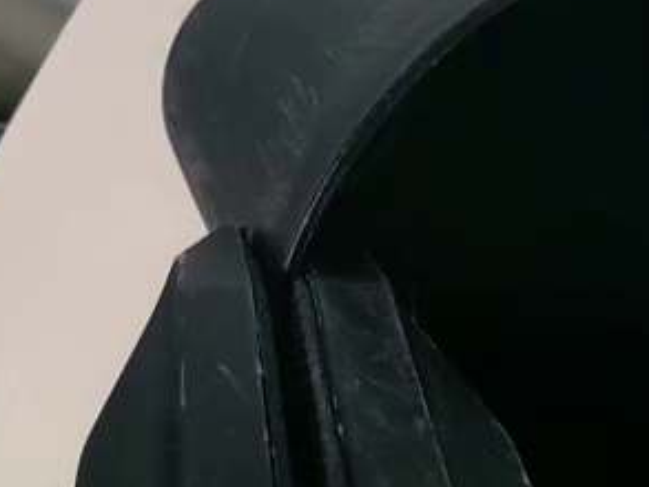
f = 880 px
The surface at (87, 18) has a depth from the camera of thirty-nine centimetres.
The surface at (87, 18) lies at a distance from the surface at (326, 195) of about thirty-five centimetres.
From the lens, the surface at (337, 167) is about eight centimetres away.
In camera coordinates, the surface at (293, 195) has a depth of eight centimetres.
